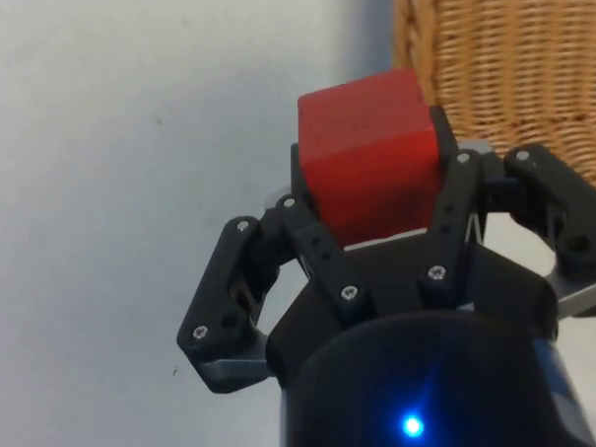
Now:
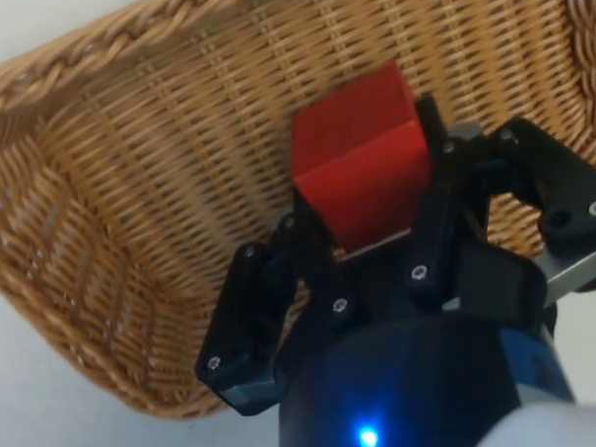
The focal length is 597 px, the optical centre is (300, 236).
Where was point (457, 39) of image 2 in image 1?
out of view
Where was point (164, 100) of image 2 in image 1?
out of view
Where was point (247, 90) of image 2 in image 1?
out of view
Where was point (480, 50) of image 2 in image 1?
out of view
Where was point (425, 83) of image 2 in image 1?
out of view
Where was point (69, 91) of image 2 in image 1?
out of view
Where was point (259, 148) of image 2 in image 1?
[573, 13]
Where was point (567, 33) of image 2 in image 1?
out of view
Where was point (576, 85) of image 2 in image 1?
out of view
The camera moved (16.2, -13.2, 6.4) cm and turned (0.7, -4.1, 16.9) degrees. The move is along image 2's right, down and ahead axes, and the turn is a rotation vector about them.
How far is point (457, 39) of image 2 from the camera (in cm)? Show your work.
In image 1: out of view, so can't triangulate
Estimated depth ≈ 27.5 cm
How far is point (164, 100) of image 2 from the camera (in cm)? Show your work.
In image 1: out of view, so can't triangulate
Estimated depth ≈ 26.6 cm
